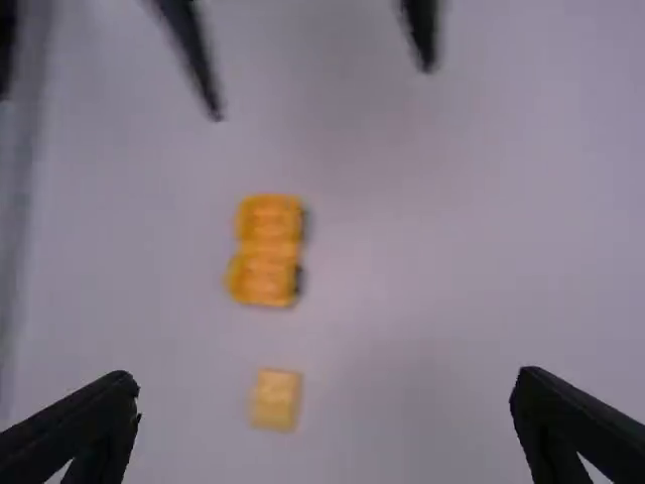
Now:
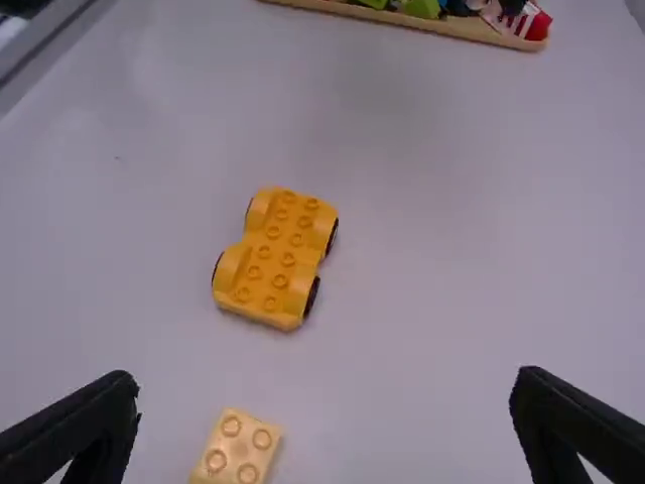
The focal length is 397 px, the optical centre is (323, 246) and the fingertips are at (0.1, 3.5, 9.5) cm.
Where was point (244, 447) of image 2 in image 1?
[276, 391]
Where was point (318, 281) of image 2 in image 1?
[300, 268]
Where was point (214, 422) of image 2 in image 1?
[255, 379]
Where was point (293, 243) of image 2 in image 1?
[274, 242]
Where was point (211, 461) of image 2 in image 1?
[259, 403]
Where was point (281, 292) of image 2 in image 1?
[274, 284]
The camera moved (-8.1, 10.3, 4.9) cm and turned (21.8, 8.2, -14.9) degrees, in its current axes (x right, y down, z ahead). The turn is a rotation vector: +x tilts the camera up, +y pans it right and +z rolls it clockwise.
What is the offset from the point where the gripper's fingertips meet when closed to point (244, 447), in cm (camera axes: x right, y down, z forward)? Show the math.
In image 1: (276, 391)
Lens distortion: small
Corrected for the turn = (276, 391) rotated by (-21.8, -8.2, 14.9) degrees = (126, 578)
Parallax in y = 578 - 447 = 131 px
Pixels from centre = 578 - 246 = 332 px
Depth = (focal length * move down - pixels from centre * move ahead) / parallax = (397 * 10.3 - 332 * 4.9) / 131 = (4089.1 - 1626.8) / 131 = 2462.3 / 131 = 18.8 cm
Right of the camera = (x - centre x) * depth / focal length = (244 - 323) * 18.8 / 397 = -3.7 cm
Down from the camera = (y - centre y) * depth / focal length = (447 - 246) * 18.8 / 397 = 9.5 cm
From the fingertips = (right, down, depth) - fingertips = (-3.7, 9.5, 18.8) - (0.1, 3.5, 9.5) = (-3.8, 6.0, 9.3) cm
Between the fingers? no
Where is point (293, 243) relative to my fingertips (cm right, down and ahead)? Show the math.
In image 1: (274, 242)
Lens distortion: small
Corrected for the turn = (274, 242) rotated by (-21.8, -8.2, 14.9) degrees = (192, 379)
Parallax in y = 379 - 243 = 136 px
Pixels from centre = 379 - 246 = 133 px
Depth = (focal length * move down - pixels from centre * move ahead) / parallax = (397 * 10.3 - 133 * 4.9) / 136 = (4089.1 - 651.7) / 136 = 3437.4 / 136 = 25.3 cm
Right of the camera = (x - centre x) * depth / focal length = (293 - 323) * 25.3 / 397 = -1.9 cm
Down from the camera = (y - centre y) * depth / focal length = (243 - 246) * 25.3 / 397 = -0.2 cm
From the fingertips = (right, down, depth) - fingertips = (-1.9, -0.2, 25.3) - (0.1, 3.5, 9.5) = (-2.0, -3.7, 15.8) cm
Between the fingers? no
